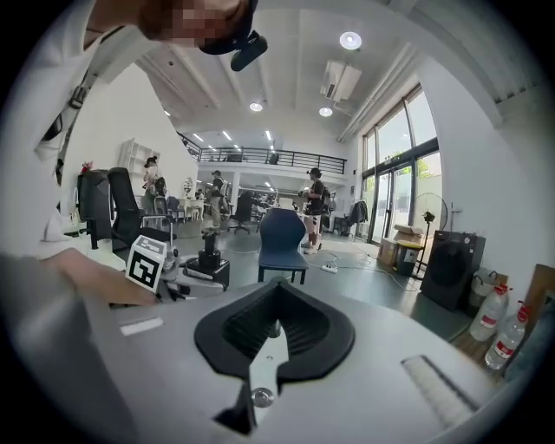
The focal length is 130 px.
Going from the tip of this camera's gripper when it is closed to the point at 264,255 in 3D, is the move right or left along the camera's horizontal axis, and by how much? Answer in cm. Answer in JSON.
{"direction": "left", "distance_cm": 11.4}

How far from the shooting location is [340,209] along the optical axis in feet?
19.057

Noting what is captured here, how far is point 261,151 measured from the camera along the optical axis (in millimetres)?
6548

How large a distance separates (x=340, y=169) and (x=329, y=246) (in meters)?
4.284

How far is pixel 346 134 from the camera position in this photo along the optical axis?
488.5cm

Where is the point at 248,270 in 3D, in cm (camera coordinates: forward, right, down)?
(157.4, -39.9, 64.7)

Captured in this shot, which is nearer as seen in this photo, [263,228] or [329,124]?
[263,228]

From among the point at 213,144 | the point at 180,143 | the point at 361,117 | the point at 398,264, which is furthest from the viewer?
the point at 213,144

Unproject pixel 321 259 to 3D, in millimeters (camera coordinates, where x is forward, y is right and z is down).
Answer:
(2197, 728, 716)

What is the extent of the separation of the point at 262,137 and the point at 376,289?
751.6 centimetres

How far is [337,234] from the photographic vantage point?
5.029 m

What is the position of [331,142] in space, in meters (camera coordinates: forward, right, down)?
(5.534, 2.479, -3.668)

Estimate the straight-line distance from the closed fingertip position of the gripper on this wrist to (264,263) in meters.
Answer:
0.826

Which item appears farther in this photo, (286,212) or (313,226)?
(313,226)

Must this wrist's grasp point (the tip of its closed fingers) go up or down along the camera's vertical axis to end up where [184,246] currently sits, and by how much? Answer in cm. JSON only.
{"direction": "down", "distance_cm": 41.0}

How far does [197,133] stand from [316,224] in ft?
27.791

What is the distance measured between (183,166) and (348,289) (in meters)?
5.134

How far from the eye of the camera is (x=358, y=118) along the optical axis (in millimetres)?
3718

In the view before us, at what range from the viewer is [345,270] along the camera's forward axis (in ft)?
5.887

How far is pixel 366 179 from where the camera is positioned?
433.9 centimetres

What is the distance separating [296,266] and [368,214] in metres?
4.369

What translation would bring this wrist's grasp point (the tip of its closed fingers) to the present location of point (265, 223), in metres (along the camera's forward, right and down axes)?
(1.088, -0.123, -0.014)

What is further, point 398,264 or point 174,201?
point 174,201

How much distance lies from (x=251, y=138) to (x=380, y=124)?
5.998 m

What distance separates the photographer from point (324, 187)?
7.839 feet

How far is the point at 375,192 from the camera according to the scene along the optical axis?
11.983 feet

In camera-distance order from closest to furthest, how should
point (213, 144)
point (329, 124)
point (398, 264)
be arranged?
point (398, 264)
point (329, 124)
point (213, 144)
